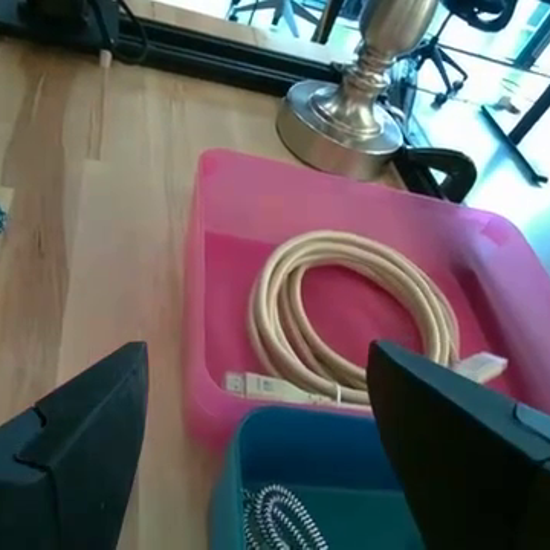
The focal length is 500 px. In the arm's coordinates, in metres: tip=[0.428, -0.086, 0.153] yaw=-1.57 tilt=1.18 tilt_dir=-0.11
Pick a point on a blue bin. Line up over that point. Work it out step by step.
Blue bin: pixel (303, 449)
Going straight down, the gripper lands: below the picture
Error right in the picture ≈ 0.065 m
Error up in the picture ≈ 0.049 m
Picture right, in the arm's axes = (cos(yaw), sin(yaw)) = (cos(-1.57), sin(-1.57)) = (0.001, -1.000)
Picture up, in the arm's axes = (-sin(yaw), cos(yaw)) = (1.000, 0.001)
Move = error right × picture right + error up × picture up = 0.065 × (0.001, -1.000) + 0.049 × (1.000, 0.001) = (0.049, -0.065) m
Target = tip + move = (0.428, -0.086) + (0.049, -0.065) = (0.477, -0.151) m
Length of the move = √(0.049² + (-0.065)²) = 0.081 m
Lined up before the move (within 0.02 m)? 0.081 ≥ 0.02, so no
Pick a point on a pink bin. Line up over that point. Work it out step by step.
Pink bin: pixel (265, 200)
Going straight down, the gripper lands: below the picture
Error right in the picture ≈ 0.055 m
Error up in the picture ≈ 0.239 m
Picture right, in the arm's axes = (cos(yaw), sin(yaw)) = (cos(-1.57), sin(-1.57)) = (0.001, -1.000)
Picture up, in the arm's axes = (-sin(yaw), cos(yaw)) = (1.000, 0.001)
Move = error right × picture right + error up × picture up = 0.055 × (0.001, -1.000) + 0.239 × (1.000, 0.001) = (0.239, -0.055) m
Target = tip + move = (0.428, -0.086) + (0.239, -0.055) = (0.667, -0.141) m
Length of the move = √(0.239² + (-0.055)²) = 0.245 m
Lined up before the move (within 0.02 m)? 0.245 ≥ 0.02, so no
